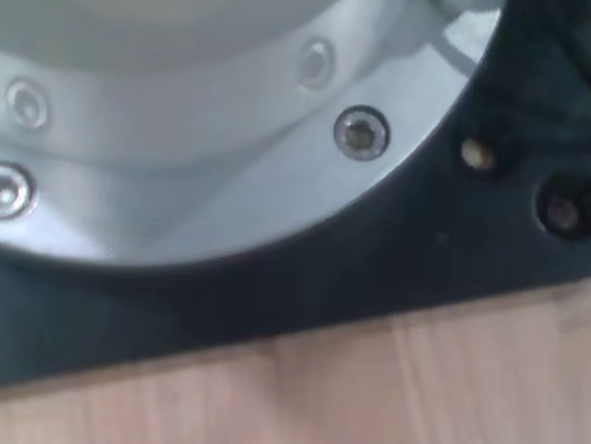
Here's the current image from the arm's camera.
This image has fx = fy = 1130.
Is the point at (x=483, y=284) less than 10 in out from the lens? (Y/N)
Y
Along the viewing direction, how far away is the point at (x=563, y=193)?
7.5 in
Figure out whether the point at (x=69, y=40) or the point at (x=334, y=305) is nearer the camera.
the point at (x=69, y=40)
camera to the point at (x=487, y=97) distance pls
6.9 in
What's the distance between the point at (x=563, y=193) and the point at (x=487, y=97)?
1.0 in
